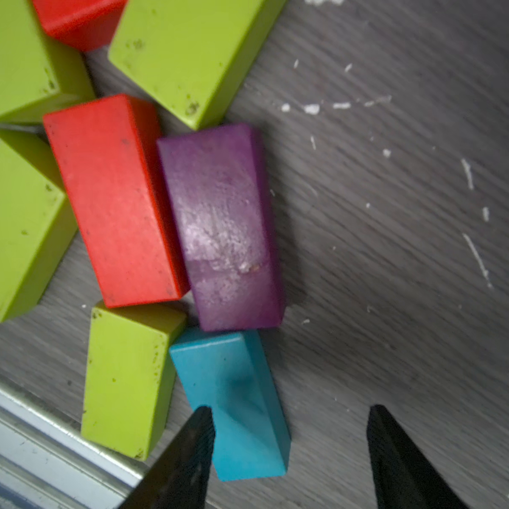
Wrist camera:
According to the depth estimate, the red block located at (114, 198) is 8.8 cm from the camera.
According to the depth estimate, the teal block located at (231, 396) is 10.4 cm from the camera.
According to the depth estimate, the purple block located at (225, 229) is 8.7 cm from the camera.
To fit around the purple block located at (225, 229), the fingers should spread 2.9 cm.
